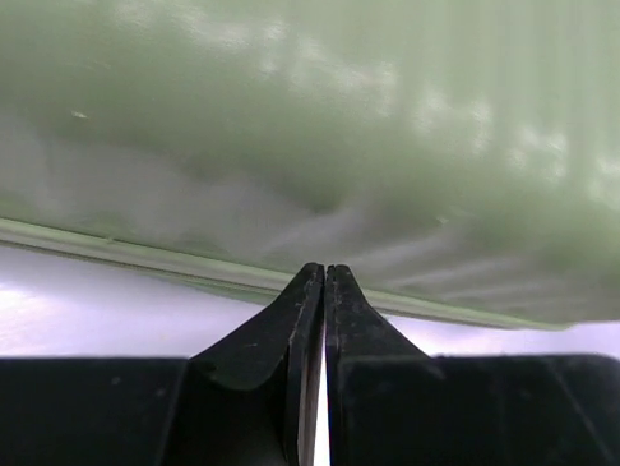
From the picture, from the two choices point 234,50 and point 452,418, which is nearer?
point 452,418

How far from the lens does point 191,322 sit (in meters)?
0.33

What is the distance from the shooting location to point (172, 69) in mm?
132

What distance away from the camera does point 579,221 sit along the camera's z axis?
17.2cm

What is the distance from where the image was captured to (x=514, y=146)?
15.9cm

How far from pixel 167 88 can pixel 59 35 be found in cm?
2.8

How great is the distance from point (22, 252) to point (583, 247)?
28.8cm

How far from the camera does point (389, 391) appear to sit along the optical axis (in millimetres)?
33

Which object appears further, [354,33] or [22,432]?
[354,33]

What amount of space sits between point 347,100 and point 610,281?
140 mm

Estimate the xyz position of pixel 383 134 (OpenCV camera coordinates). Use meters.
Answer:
(0.022, -0.030, 0.148)

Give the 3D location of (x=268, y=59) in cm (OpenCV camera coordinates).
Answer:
(-1.1, -4.8, 13.7)

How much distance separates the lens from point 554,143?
16.4 cm

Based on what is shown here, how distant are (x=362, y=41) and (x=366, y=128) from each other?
0.03 m

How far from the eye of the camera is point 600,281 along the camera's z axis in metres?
0.20

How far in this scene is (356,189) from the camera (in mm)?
157

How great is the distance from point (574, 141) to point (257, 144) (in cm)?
11.0

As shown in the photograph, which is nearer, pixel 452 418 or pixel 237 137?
pixel 452 418

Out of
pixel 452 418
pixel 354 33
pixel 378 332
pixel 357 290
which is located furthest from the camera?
pixel 354 33

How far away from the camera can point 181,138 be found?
0.14 meters

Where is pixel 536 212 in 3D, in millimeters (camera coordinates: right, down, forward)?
(79, -7, 168)

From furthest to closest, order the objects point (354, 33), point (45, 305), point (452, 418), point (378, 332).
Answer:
point (45, 305) → point (354, 33) → point (378, 332) → point (452, 418)

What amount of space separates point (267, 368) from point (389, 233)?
113mm
